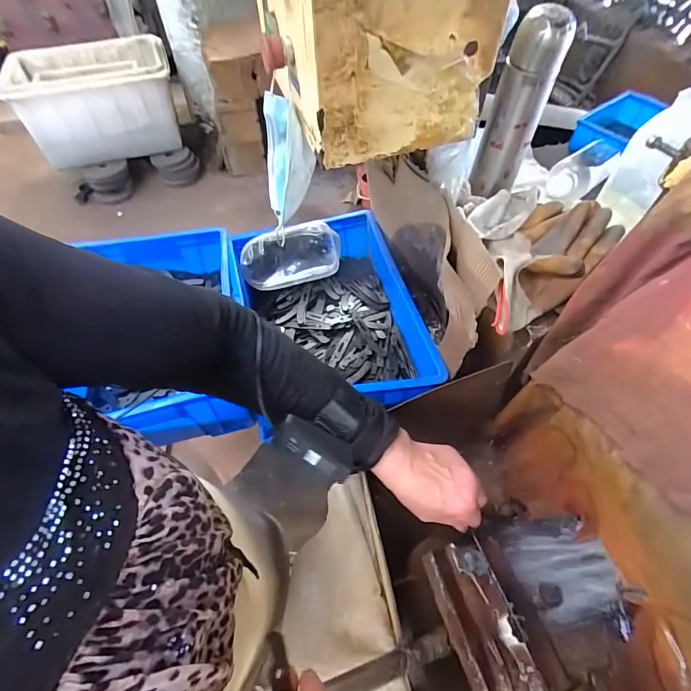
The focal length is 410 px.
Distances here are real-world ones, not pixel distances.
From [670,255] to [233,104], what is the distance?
6.294 ft

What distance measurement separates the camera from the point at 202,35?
1839 mm

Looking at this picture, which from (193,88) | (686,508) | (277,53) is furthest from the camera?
(193,88)

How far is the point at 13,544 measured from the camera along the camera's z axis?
0.178 metres

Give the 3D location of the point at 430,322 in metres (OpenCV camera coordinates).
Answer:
(0.159, -0.044, 0.771)

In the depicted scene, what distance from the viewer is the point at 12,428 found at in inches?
7.19

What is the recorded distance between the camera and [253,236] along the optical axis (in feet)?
2.668

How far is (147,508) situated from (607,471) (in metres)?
0.413

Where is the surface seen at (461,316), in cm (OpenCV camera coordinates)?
(15.6, -3.8, 55.3)

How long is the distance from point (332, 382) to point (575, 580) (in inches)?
14.00

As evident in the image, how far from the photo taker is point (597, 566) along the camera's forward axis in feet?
1.418

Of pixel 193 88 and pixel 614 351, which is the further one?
pixel 193 88

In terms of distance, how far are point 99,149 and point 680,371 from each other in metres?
2.341

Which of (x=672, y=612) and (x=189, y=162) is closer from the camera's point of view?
(x=672, y=612)

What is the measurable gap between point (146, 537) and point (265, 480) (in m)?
1.138

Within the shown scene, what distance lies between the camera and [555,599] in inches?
19.05

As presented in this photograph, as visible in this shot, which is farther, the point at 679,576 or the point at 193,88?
the point at 193,88

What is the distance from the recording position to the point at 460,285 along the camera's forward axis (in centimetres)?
53.8

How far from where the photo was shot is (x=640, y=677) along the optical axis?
42.9 centimetres

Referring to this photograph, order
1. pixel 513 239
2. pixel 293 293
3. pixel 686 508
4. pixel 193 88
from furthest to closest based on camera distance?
pixel 193 88, pixel 293 293, pixel 513 239, pixel 686 508

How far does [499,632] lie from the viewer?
39.6 centimetres

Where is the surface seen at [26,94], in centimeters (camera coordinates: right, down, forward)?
(-138.8, -109.1, 178.8)

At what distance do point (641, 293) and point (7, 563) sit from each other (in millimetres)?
492
